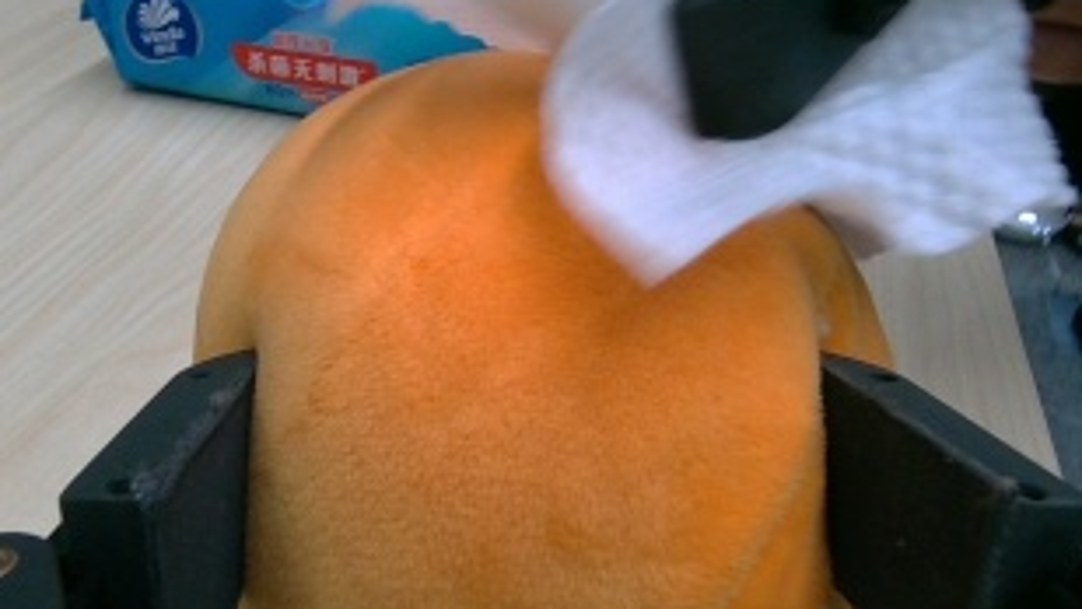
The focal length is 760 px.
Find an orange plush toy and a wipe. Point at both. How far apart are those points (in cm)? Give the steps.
Orange plush toy: at (541, 596), depth ≈ 7.2 cm
Wipe: at (919, 155), depth ≈ 9.3 cm
Gap in the image plane ≈ 6.8 cm
Depth gap = 9.3 − 7.2 = 2.1 cm
Distance = √(gap in the image plane² + depth gap²) = √(6.8² + 2.1²) = 7.1 cm
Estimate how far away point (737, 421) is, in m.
0.078
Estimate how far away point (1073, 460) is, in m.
1.044
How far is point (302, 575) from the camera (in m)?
0.077
